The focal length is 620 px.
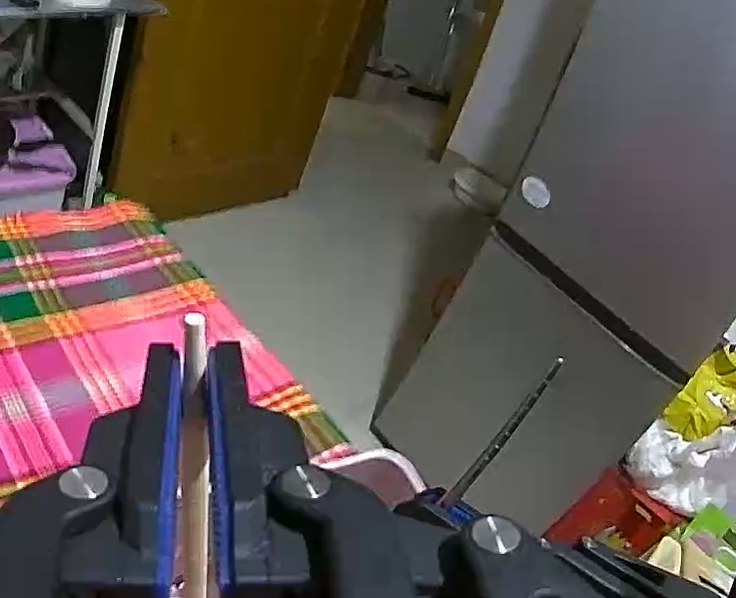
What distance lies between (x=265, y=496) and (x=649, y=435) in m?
1.303

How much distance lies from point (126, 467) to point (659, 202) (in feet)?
3.366

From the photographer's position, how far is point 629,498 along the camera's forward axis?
1.221 metres

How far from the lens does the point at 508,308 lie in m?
1.178

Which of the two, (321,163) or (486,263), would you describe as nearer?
(486,263)

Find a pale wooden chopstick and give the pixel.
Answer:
(193,514)

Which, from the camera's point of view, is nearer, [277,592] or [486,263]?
[277,592]

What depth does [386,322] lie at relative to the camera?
1865 millimetres

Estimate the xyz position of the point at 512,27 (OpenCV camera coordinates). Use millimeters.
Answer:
(744, -1215, 2653)

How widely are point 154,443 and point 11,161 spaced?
4.444 ft

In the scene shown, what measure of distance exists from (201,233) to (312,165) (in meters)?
0.828

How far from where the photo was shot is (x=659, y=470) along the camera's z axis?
3.830 feet

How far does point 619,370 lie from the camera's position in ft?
3.468

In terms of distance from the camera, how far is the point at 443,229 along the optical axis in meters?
2.539

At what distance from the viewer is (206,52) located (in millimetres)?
1487

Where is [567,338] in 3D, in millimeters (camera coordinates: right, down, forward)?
(377, 82, 1111)

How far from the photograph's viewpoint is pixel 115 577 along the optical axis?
0.068 m
